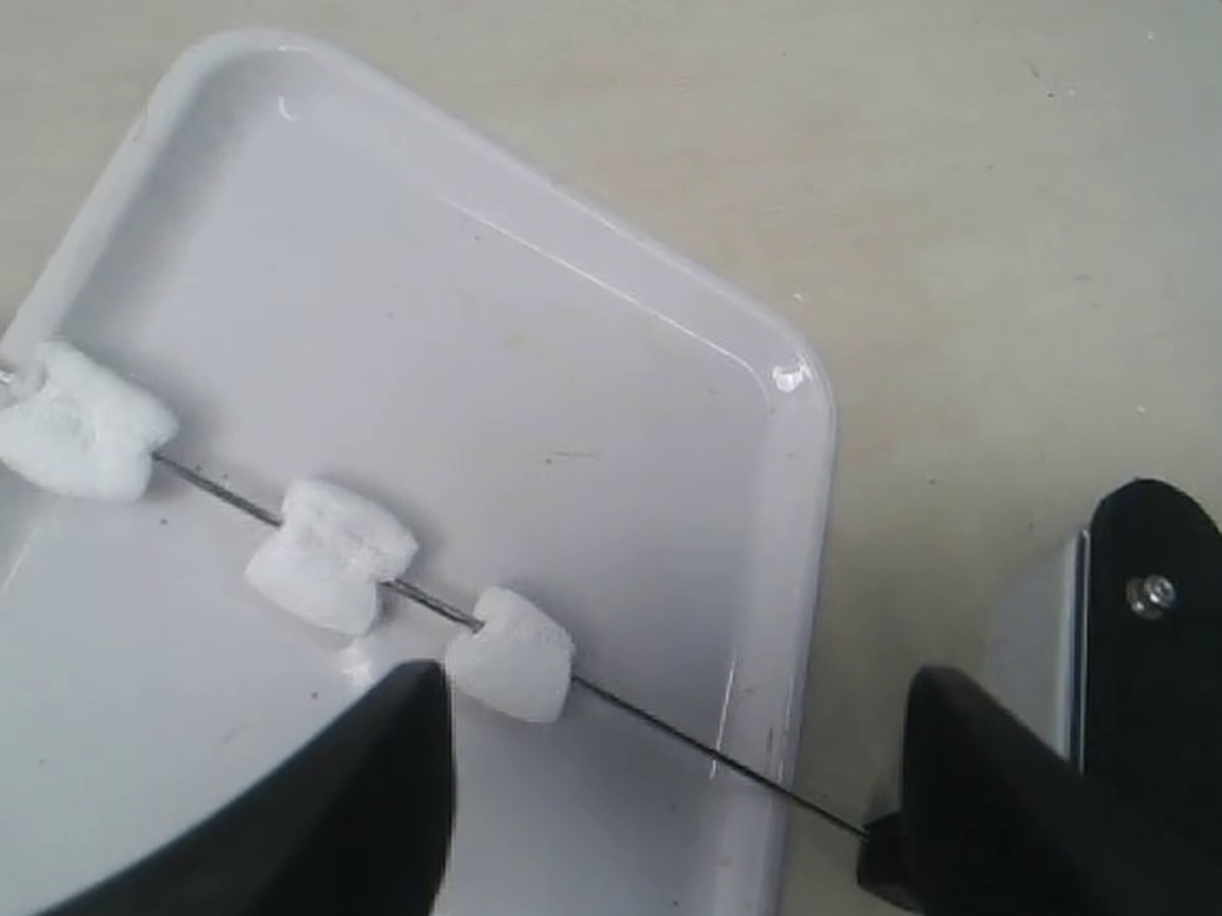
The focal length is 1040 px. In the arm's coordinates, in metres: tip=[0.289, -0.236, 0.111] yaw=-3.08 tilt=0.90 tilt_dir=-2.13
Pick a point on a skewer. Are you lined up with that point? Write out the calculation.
Skewer: pixel (676, 735)
Where the gripper would land if it went straight down: (337, 772)
Error right in the image ≈ 0.081 m
Error up in the image ≈ 0.010 m
Image right, in the arm's axes = (cos(yaw), sin(yaw)) = (cos(-3.08), sin(-3.08)) = (-0.998, -0.062)
Image up, in the arm's axes = (-sin(yaw), cos(yaw)) = (0.062, -0.998)
Move = error right × image right + error up × image up = 0.081 × (-0.998, -0.062) + 0.010 × (0.062, -0.998) = (-0.080, -0.015) m
Target = tip + move = (0.289, -0.236) + (-0.080, -0.015) = (0.209, -0.251) m
Length of the move = √((-0.080)² + (-0.015)²) = 0.081 m
Lined up (within 0.02 m)? 0.081 ≥ 0.02, so no
